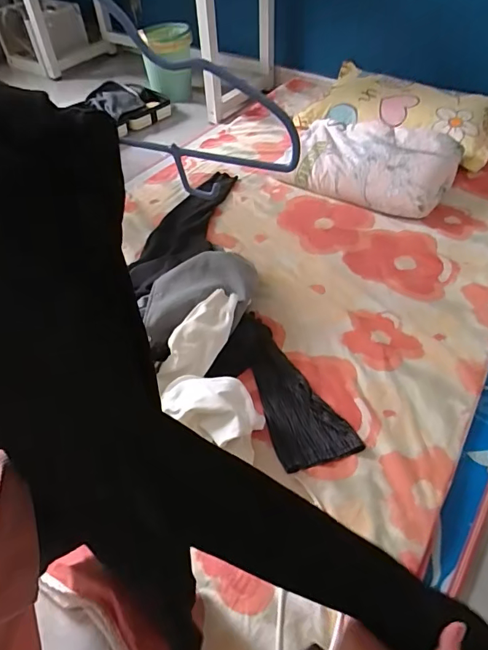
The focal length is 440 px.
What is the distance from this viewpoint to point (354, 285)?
1.289 m

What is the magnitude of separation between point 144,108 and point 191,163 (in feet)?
1.865

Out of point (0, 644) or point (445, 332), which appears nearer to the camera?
point (0, 644)

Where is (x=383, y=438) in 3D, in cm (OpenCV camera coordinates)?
(30.3, 24.7, 95.5)

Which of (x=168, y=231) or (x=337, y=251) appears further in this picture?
(x=168, y=231)

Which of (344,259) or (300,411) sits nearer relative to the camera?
(300,411)

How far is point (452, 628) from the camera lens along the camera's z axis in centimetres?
34.9

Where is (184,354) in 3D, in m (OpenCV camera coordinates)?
(-0.140, 0.069, 1.039)

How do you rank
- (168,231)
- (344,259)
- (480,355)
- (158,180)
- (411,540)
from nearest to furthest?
(411,540)
(480,355)
(344,259)
(168,231)
(158,180)

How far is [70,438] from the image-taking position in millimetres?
497

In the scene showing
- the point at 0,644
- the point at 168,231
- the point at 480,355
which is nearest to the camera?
the point at 0,644

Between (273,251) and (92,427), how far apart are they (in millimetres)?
1041

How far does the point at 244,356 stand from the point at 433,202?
0.888 m

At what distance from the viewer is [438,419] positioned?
989mm

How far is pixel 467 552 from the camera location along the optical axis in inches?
32.55

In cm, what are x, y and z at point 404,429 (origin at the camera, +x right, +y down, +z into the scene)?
(35.3, 23.1, 97.1)

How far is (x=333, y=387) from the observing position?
106.4cm

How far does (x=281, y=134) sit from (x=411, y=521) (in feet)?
5.486

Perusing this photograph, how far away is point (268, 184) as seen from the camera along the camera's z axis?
165.1cm

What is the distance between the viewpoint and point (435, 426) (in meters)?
0.978

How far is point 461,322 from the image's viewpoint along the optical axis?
3.917ft

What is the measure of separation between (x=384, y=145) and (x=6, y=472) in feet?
5.382

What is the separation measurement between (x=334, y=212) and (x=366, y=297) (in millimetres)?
433
